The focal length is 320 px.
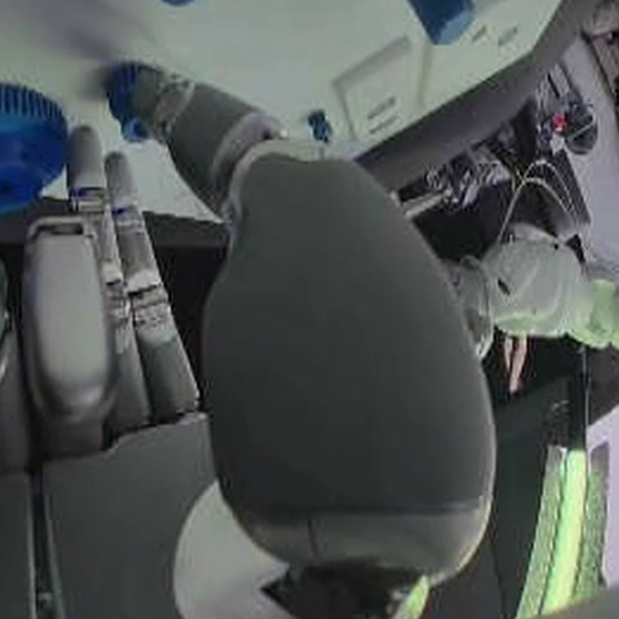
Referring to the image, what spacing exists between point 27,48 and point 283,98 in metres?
0.13

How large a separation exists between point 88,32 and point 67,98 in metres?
0.03

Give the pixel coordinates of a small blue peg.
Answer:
(129,93)

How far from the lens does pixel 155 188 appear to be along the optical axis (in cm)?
19.1

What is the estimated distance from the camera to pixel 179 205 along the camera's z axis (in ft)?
0.77

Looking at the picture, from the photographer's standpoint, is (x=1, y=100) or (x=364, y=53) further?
(x=364, y=53)

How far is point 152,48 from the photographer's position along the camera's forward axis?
89mm

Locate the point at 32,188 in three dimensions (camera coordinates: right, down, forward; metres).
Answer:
(-0.110, -0.036, 0.090)

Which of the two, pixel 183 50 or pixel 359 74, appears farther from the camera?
pixel 359 74

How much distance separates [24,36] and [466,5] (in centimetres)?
13.6

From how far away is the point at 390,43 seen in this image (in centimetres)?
16.5

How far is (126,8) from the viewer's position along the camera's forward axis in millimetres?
62

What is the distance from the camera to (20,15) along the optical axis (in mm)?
47

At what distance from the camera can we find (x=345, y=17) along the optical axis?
0.387 ft

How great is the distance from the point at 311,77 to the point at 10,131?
14.8 cm

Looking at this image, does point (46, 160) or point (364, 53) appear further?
point (364, 53)

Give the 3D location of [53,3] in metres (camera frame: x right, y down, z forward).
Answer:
(-0.069, -0.070, 0.051)

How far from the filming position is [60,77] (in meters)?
0.07
